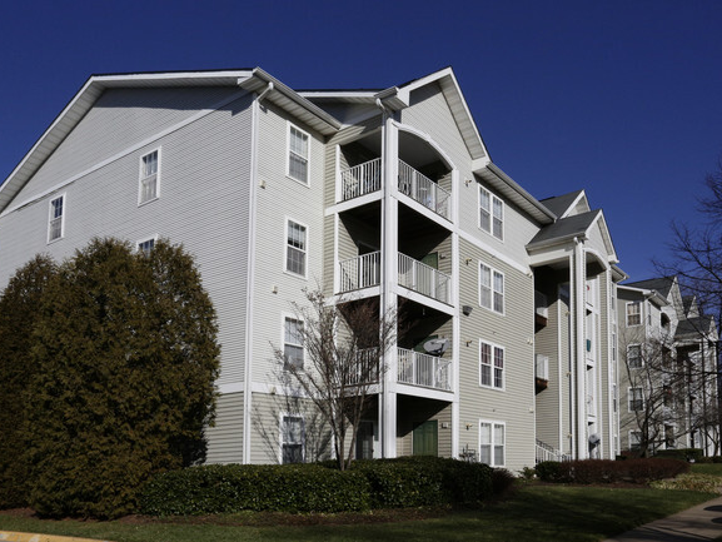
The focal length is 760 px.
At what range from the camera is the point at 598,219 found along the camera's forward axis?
33.6 meters

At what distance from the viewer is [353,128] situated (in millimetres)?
23106

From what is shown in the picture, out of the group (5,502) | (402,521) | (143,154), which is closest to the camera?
(402,521)

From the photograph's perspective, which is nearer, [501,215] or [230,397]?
[230,397]

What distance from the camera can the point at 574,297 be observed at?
30.7 meters

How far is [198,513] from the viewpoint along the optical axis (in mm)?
16118

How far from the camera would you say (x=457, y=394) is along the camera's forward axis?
23.9m

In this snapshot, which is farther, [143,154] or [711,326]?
[143,154]

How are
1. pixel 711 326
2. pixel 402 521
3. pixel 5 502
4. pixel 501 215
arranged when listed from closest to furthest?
pixel 711 326
pixel 402 521
pixel 5 502
pixel 501 215

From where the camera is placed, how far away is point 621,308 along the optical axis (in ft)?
161

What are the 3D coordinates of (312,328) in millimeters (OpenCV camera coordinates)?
(-1320, 1559, 20678)

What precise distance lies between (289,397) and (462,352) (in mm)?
6701

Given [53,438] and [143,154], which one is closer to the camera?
[53,438]

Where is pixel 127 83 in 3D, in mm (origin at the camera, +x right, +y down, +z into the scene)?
(-7751, -6221, 25442)

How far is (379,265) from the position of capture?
22493 mm

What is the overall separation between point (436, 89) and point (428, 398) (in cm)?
1017

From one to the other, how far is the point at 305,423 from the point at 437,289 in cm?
630

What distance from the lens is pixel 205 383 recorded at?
1825 centimetres

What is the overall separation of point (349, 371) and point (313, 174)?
6.90 metres

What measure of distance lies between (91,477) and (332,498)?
16.9 ft

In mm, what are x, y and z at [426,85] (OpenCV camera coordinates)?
(2116, -6020, 24722)

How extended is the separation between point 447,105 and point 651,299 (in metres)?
29.6

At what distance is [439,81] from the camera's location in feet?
83.1
